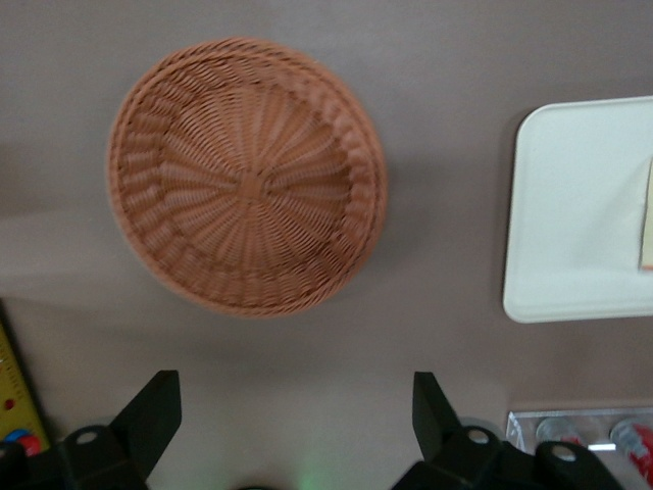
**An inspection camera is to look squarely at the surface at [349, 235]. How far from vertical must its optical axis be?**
55 deg

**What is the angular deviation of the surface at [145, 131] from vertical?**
29 deg

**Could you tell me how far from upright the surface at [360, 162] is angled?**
29 deg

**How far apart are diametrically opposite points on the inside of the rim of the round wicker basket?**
0.272 metres

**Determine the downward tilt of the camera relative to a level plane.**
69 deg

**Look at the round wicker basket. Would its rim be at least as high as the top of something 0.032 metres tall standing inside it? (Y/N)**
Y

